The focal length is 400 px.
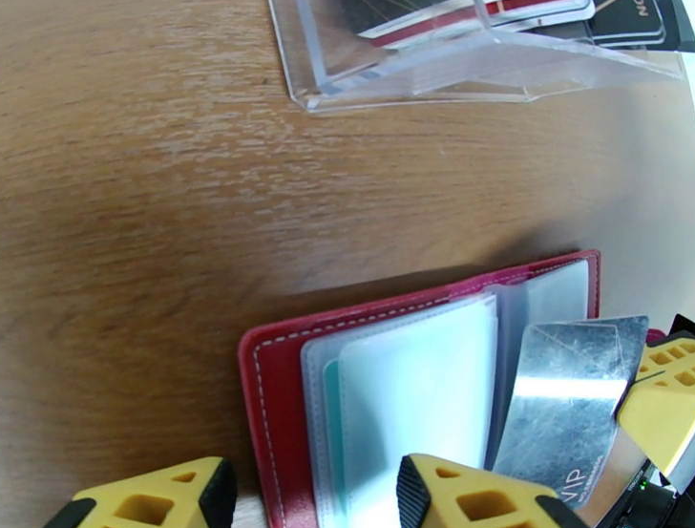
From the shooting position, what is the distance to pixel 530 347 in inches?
4.47

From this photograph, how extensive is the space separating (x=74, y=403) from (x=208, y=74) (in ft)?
0.26

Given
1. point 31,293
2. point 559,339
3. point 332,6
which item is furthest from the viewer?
point 559,339

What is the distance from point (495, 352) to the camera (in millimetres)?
118

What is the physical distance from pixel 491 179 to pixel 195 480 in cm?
11.6

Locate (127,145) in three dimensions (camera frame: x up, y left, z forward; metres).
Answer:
(0.024, 0.044, 0.070)

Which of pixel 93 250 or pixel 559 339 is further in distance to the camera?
pixel 559 339

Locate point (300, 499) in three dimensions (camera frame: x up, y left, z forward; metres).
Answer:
(-0.062, 0.011, 0.091)

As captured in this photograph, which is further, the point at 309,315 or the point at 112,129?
the point at 309,315

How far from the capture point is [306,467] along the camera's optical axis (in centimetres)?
9.1

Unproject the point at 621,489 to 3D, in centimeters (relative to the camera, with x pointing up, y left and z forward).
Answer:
(-22.8, -28.8, 28.0)

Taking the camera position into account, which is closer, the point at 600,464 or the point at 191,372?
the point at 191,372

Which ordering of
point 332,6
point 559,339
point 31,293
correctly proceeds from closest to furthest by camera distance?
point 31,293
point 332,6
point 559,339

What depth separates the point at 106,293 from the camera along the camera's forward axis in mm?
71

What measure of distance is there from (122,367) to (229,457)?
0.04 m

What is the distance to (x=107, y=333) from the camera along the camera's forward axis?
72 millimetres

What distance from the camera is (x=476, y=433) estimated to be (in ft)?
0.39

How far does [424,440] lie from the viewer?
4.20 inches

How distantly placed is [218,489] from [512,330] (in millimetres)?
96

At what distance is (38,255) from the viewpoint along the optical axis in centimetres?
6.3

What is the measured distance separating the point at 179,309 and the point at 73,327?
24mm

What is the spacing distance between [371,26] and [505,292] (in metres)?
0.09

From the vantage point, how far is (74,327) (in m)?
0.07
